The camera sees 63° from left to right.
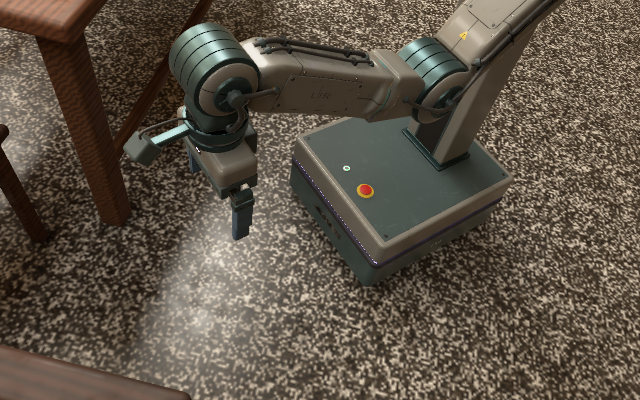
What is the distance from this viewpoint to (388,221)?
4.535 feet

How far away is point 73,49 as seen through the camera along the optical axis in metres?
1.034

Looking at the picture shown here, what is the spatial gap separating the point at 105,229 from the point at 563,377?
4.579 feet

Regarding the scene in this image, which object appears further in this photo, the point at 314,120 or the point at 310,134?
the point at 314,120

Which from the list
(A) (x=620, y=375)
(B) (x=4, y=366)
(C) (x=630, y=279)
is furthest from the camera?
(C) (x=630, y=279)

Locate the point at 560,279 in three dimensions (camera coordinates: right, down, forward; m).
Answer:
(0.774, 0.256, 1.666)

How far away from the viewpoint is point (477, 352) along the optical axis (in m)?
1.480

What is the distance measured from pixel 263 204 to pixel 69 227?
579 millimetres

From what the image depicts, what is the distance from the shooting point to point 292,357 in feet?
4.580

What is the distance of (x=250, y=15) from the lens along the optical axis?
2.234 metres

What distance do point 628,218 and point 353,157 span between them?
3.583ft

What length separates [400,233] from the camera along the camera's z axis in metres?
1.365

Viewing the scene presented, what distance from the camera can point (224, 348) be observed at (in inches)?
54.49

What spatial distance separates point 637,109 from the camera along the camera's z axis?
7.337ft

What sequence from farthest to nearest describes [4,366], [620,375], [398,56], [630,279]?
[630,279], [620,375], [398,56], [4,366]

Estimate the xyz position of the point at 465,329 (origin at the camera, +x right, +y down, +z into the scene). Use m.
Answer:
(0.426, 0.379, 1.516)

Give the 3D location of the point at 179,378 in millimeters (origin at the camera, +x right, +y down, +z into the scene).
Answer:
(-359, 456, 1323)

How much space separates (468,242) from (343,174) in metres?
0.531

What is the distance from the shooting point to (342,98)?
2.023 ft

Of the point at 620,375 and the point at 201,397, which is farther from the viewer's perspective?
the point at 620,375

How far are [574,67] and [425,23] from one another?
2.305 ft

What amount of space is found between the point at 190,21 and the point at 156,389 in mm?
1551

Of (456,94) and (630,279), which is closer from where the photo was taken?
(456,94)
